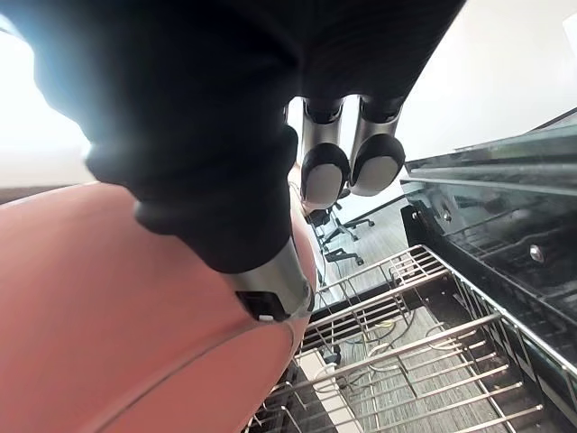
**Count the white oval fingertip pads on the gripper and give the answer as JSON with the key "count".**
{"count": 2}

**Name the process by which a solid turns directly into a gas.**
Sublimation

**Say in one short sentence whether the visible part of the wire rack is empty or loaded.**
The visible part of the wire rack looks empty.

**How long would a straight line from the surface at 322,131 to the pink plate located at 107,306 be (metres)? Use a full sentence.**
The segment joining the surface at 322,131 and the pink plate located at 107,306 has a length of 0.111 m.

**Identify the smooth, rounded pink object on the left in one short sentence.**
It is a pink dish, such as a plate.

